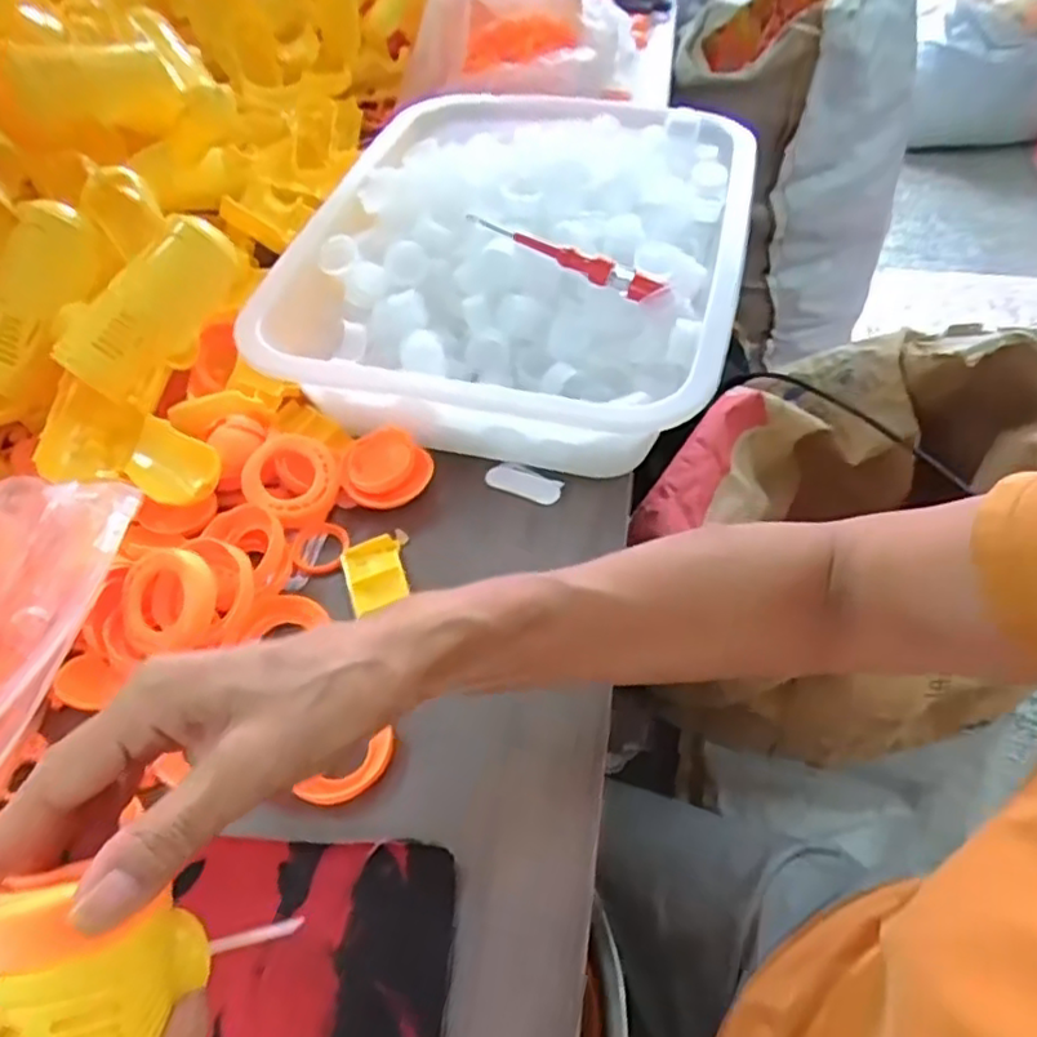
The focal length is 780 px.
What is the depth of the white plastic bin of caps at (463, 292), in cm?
56.8
